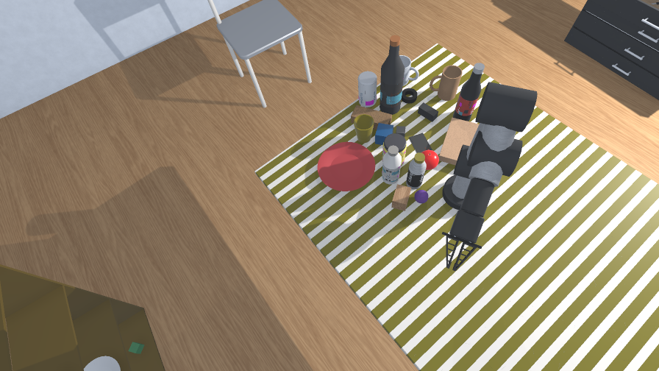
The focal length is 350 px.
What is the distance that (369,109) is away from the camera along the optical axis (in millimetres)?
1253

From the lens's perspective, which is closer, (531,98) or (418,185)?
(531,98)

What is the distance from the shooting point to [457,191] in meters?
1.041

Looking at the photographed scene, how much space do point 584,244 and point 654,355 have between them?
29.2 cm

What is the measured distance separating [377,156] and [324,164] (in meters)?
0.184

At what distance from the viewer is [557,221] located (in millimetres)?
1031

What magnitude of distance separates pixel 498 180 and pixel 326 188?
1.788 ft

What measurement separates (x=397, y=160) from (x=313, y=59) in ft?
6.204

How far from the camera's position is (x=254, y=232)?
80.10 inches

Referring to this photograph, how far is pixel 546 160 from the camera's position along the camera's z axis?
3.706 feet

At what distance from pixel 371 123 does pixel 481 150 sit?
483 millimetres

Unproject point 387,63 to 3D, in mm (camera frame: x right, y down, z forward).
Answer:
(182, -384, 1103)

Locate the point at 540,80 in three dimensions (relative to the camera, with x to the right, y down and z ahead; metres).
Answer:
(1.425, -0.706, 2.356)

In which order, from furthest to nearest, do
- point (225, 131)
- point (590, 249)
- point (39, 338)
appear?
point (225, 131)
point (39, 338)
point (590, 249)

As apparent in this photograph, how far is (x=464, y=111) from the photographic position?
1.178 meters

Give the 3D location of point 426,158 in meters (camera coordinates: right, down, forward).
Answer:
(0.307, -0.085, 1.111)

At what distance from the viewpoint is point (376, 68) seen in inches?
100.82

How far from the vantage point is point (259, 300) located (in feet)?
6.055

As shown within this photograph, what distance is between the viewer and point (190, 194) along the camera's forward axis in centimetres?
220.4

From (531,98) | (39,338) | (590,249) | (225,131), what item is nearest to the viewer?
(531,98)

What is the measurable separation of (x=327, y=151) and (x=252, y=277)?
3.350 ft

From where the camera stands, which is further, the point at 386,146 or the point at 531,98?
the point at 386,146
